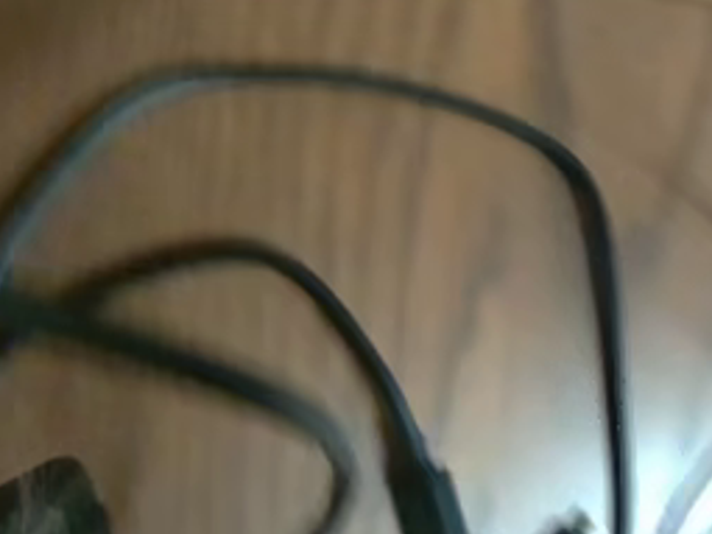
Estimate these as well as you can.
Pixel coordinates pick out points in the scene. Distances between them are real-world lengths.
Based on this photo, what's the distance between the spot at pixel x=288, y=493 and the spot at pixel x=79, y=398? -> 5.3 cm
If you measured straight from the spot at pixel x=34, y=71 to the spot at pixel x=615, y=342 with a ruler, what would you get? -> 16.2 cm
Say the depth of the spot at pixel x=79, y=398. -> 22.3 cm
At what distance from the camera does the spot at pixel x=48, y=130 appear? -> 22.2 cm
